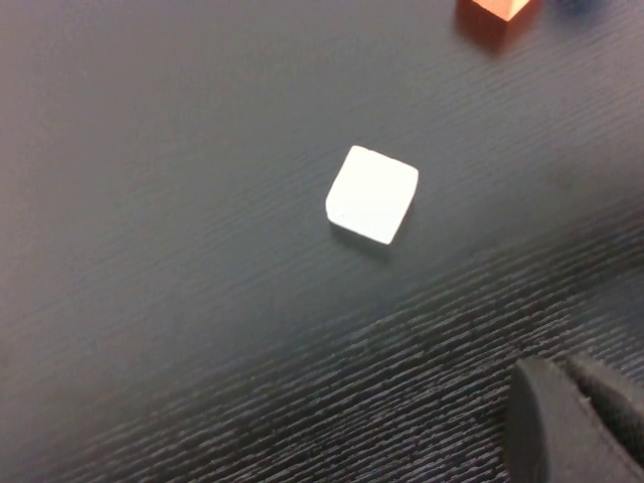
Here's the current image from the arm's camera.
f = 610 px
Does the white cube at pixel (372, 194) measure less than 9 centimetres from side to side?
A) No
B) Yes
B) Yes
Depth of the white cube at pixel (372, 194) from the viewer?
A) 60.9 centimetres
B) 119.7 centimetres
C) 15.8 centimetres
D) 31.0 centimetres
D) 31.0 centimetres
